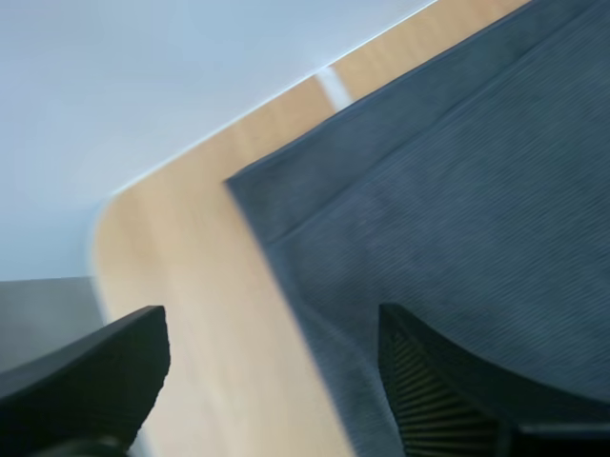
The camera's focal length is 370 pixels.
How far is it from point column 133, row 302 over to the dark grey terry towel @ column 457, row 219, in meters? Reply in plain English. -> Looks like 0.226 m.
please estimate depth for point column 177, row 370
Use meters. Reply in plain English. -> Maybe 0.251 m.
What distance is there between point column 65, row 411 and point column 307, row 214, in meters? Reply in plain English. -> roughly 0.173 m
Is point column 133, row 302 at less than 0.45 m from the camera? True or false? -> True
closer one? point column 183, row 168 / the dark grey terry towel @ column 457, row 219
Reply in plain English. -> The dark grey terry towel @ column 457, row 219 sits closer.
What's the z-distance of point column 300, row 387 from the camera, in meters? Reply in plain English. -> Looks like 0.227 m.
